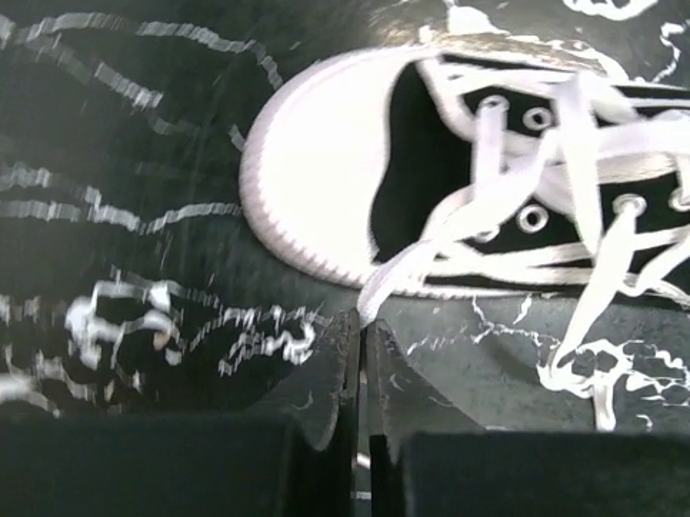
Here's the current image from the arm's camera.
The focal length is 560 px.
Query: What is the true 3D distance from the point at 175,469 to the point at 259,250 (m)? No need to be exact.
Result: Estimated: 0.20 m.
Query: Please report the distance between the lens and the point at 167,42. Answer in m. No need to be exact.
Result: 0.23 m, roughly.
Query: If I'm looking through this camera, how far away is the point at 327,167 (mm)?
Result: Around 192 mm.
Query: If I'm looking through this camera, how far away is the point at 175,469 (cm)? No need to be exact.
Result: It's 3 cm away.
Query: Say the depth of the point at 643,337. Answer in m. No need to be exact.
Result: I'd estimate 0.24 m.
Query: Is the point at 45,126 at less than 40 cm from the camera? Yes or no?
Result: yes
